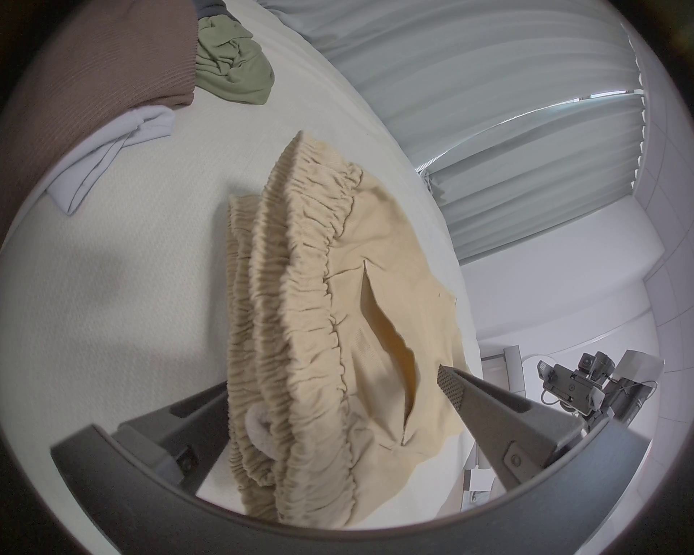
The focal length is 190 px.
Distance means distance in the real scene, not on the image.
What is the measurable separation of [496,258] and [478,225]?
54.3cm

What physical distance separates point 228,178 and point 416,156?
1329mm

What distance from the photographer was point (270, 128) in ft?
0.446

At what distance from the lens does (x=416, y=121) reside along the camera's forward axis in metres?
0.858

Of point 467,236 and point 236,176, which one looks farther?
point 467,236

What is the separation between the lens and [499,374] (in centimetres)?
171.6

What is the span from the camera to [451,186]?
1211 millimetres

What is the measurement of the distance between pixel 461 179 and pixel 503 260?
1125 millimetres

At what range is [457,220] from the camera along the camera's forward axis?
1.528 metres

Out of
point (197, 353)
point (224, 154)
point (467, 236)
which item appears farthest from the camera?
point (467, 236)

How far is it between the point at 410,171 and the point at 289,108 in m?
0.764

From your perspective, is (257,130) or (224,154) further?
(257,130)

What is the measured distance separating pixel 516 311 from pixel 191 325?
2.325m

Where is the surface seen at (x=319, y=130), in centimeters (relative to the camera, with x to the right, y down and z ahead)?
(-3.6, -19.1, 20.3)

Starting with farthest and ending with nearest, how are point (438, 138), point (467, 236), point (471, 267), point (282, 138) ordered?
point (471, 267) > point (467, 236) > point (438, 138) > point (282, 138)

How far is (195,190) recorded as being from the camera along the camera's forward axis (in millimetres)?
78

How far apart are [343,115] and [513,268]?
2.179 meters

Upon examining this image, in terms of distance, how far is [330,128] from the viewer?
23.2cm

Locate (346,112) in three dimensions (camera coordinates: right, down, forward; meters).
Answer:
(-0.002, -0.357, 0.325)

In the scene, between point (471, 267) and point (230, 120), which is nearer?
point (230, 120)

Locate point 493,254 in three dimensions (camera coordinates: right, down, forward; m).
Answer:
(1.627, -0.259, 1.747)

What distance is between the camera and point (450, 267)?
68.9 centimetres

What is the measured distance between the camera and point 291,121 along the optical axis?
0.163m
